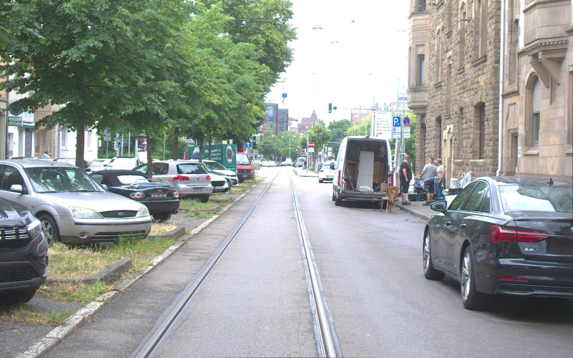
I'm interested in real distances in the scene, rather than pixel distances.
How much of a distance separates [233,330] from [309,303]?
2.09 meters

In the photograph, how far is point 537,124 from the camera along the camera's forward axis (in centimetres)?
2891

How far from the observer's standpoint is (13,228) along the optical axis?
29.9ft

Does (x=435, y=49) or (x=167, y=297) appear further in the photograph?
(x=435, y=49)

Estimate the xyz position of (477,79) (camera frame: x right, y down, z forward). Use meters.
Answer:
(6.99, -3.45, 36.94)

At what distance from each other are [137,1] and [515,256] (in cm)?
1170

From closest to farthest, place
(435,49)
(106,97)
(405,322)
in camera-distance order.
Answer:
(405,322) → (106,97) → (435,49)

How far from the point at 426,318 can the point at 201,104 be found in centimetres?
2771

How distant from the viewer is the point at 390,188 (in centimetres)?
3715

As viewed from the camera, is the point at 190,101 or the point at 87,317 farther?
the point at 190,101

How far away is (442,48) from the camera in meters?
48.0

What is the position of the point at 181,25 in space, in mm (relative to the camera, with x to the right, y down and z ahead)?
(-2152, -3110, 21320)

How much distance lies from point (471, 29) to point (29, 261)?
31.9 metres

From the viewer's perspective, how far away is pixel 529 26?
2968 cm

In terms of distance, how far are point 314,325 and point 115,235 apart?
7.22 m

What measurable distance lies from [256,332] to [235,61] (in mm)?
29183

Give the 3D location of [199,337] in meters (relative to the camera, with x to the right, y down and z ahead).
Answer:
(-0.74, 1.40, 8.90)

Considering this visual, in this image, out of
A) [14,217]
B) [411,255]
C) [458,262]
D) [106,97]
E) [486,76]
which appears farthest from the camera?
[486,76]

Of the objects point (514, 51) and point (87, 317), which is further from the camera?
point (514, 51)

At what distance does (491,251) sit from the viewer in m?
10.3

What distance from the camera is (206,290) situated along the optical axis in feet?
39.8

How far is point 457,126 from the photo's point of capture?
1633 inches

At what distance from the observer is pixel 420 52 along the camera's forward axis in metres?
51.1
